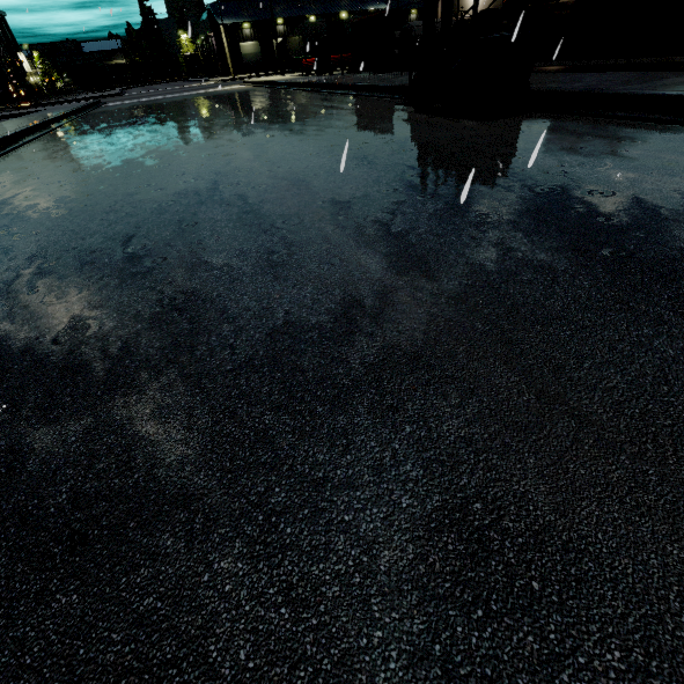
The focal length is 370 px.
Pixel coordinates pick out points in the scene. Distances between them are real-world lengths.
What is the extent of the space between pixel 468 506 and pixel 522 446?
333mm

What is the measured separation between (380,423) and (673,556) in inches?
37.2

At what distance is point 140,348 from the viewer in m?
2.09

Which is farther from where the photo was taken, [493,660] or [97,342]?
[97,342]

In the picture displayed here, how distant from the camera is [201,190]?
481 cm

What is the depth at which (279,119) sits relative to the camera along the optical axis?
9928 millimetres

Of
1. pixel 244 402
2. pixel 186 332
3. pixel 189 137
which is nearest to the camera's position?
pixel 244 402

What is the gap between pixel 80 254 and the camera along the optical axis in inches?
134

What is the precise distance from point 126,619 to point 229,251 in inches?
102

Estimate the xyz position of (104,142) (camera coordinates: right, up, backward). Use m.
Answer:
(-6.14, 5.14, -9.75)

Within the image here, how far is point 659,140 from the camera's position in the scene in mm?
4500

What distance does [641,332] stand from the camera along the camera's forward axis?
177 cm

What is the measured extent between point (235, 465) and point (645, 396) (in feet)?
5.37

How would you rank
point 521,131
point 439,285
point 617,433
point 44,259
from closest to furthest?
point 617,433
point 439,285
point 44,259
point 521,131

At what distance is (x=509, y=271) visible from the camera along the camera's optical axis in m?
2.37

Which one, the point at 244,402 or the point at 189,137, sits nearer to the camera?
the point at 244,402

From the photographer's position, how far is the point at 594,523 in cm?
110

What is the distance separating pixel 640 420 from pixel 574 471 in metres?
0.39

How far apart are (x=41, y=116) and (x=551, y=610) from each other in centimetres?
2618

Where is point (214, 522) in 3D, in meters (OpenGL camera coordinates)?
(-0.43, -0.61, -1.23)

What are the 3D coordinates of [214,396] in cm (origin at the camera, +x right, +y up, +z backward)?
(-59, -26, -172)

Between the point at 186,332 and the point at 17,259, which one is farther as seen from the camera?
the point at 17,259

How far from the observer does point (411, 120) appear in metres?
7.57
